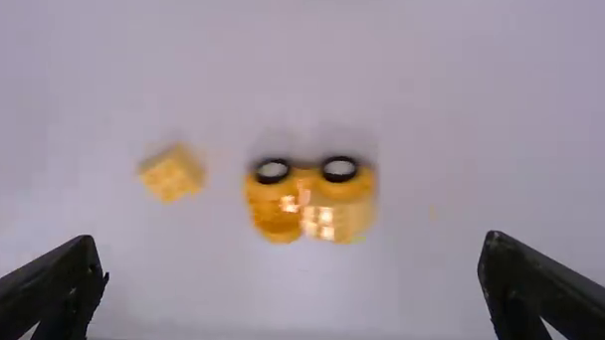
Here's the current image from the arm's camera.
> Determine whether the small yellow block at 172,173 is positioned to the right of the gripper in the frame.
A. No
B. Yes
A
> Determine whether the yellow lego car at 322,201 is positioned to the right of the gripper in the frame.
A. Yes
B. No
A
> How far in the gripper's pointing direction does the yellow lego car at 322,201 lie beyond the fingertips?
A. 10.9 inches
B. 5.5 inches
B
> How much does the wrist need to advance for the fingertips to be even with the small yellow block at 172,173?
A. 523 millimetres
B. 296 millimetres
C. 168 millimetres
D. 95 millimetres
C
